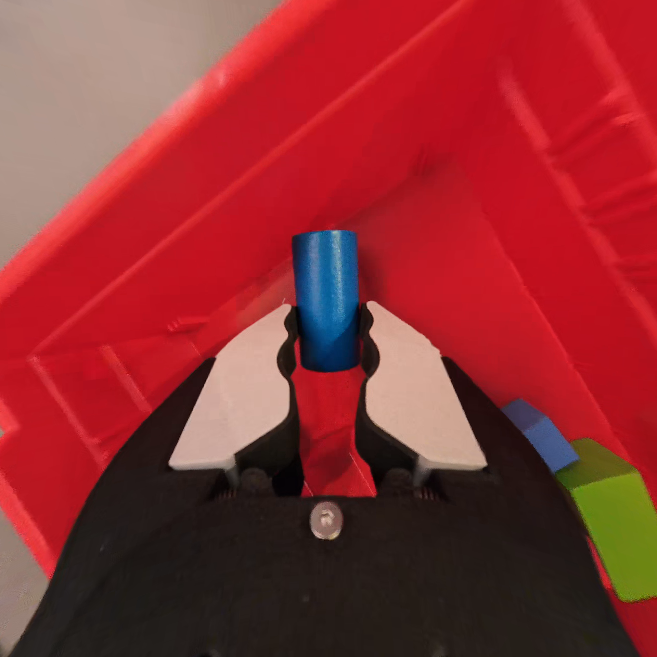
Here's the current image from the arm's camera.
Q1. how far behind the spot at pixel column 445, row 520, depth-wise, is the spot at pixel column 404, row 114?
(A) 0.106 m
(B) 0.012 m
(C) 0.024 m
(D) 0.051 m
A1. D

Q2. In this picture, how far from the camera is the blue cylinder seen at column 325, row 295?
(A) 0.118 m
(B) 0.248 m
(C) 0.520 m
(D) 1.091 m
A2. A

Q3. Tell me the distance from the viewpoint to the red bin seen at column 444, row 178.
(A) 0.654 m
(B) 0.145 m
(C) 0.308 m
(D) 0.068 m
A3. B

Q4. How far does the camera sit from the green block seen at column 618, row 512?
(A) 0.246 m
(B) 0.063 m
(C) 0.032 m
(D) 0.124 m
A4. D

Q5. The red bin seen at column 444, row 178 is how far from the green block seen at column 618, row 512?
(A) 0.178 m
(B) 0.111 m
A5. A

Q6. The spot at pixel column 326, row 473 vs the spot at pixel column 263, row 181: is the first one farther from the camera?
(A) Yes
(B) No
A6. A

